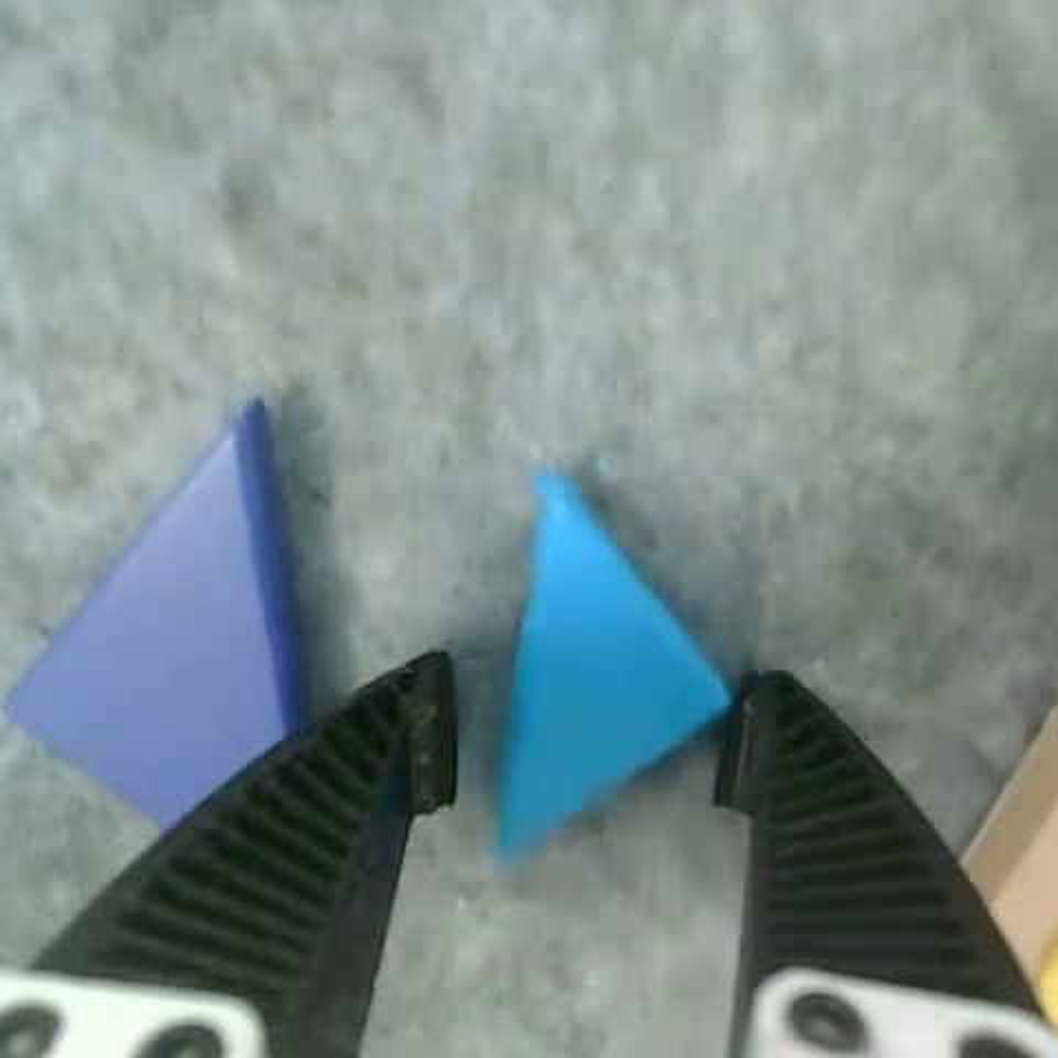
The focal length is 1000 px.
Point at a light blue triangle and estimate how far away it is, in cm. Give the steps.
Location: (605, 664)
Opposite edges: (516, 664), (726, 690)
Span in the image = √((726 - 516)² + (690 - 664)²) = 212 px
True span ≈ 2.6 cm
Distance = focal length × true span / span in the image = 1000 × 2.6 / 212 = 12.3 cm
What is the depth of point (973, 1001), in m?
0.078
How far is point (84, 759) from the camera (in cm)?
13.1
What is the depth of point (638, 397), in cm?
12.6
